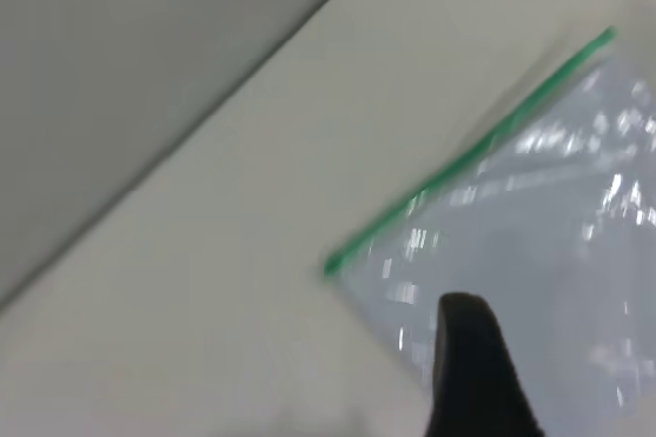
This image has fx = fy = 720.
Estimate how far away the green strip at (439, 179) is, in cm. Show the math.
Actual span ≈ 32.0 cm
Edges: (324, 274), (615, 35)
Span in pixels = √((615 − 324)² + (274 − 35)²) = 377 px
Distance from the camera = focal length × actual span / span in pixels = 720 × 32.0 / 377 = 61.1 cm
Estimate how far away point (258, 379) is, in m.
0.552
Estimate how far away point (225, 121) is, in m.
0.624
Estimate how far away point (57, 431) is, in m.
0.541
